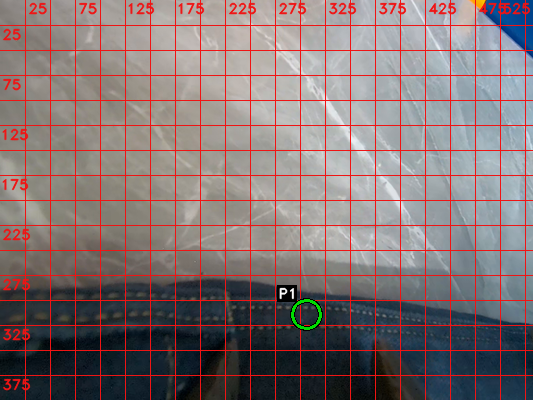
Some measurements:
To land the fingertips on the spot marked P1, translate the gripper 0cm right, 1cm up and 1cm forward.
